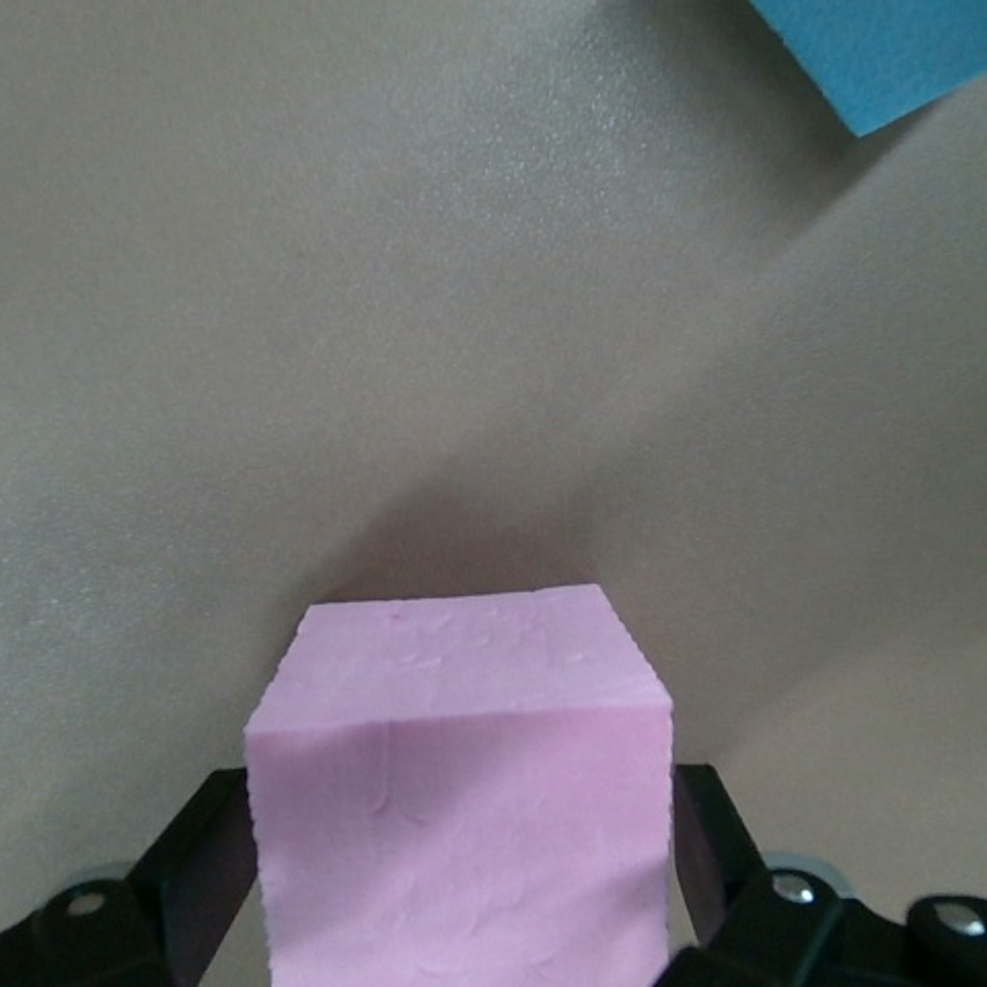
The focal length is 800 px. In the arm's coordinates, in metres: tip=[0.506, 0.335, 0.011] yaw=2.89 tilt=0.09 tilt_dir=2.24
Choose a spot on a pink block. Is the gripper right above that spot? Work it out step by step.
Pink block: pixel (461, 805)
Spot straight below the gripper: (464, 786)
Offset right in the picture ~ -0.001 m
Offset up in the picture ~ 0.023 m (measured parallel to the ground, though from here the point appears below the landing spot)
Picture right, in the arm's axes = (cos(yaw), sin(yaw)) = (cos(2.89), sin(2.89)) = (-0.969, 0.249)
Picture up, in the arm's axes = (-sin(yaw), cos(yaw)) = (-0.249, -0.969)
Move = offset right * picture right + offset up * picture up = -0.001 * (-0.969, 0.249) + 0.023 * (-0.249, -0.969) = (-0.005, -0.023) m
New position = tip + move = (0.506, 0.335) + (-0.005, -0.023) = (0.501, 0.312) m
Distance to move = sqrt((-0.005)**2 + (-0.023)**2) = 0.024 m
Lined up (within 0.02 m)? 0.024 >= 0.02, so no
